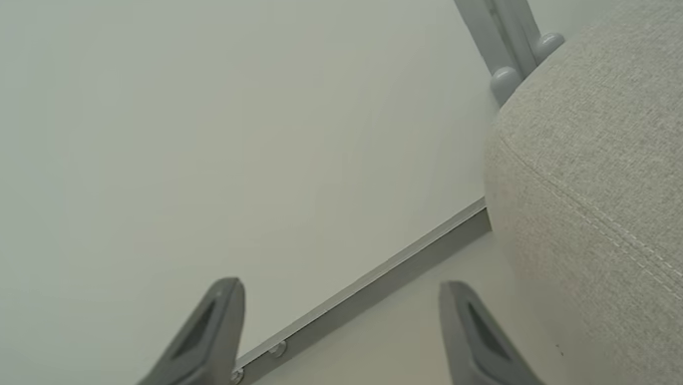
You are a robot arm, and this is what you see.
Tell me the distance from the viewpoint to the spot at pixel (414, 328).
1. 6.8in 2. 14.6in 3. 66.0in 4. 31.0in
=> 4.
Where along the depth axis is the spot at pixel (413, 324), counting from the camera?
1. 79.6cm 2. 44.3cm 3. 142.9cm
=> 1.
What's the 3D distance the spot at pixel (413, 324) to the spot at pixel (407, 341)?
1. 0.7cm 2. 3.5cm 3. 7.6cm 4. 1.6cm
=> 2.
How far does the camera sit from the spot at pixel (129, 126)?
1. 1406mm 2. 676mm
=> 2.
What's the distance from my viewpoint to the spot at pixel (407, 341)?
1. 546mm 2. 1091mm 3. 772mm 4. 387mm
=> 3.
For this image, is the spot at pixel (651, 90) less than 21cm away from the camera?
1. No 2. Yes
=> 1.
